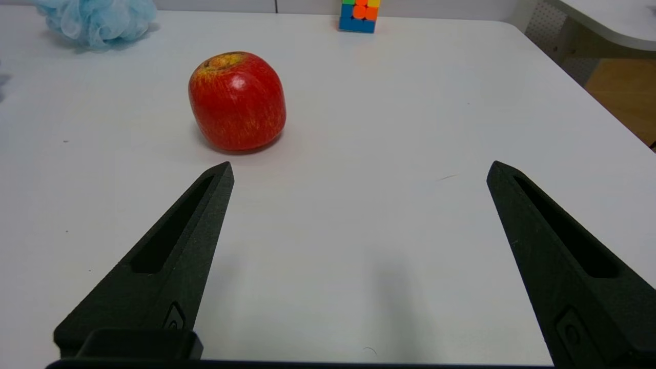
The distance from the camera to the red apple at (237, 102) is 249 millimeters.
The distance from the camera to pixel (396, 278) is 204 millimeters.
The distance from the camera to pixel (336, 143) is 301 millimeters.
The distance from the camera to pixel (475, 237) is 228 millimeters.
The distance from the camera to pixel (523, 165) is 286 millimeters.
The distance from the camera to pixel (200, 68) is 261 millimeters.
